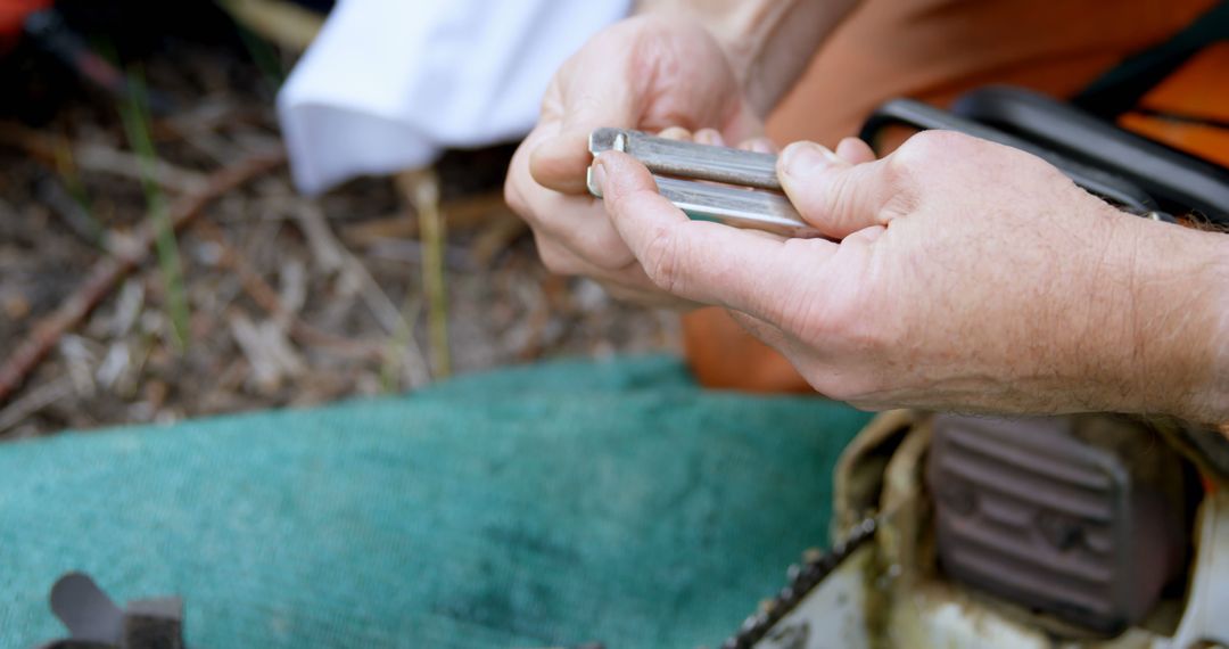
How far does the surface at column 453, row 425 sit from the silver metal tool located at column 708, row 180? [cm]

25.3 cm.

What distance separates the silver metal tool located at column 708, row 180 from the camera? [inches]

23.7 in.

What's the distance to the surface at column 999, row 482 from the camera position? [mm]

679 mm.

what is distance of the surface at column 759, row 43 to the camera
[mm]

782 mm.

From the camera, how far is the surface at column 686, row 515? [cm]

79.9 cm.

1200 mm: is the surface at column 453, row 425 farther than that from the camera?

No.

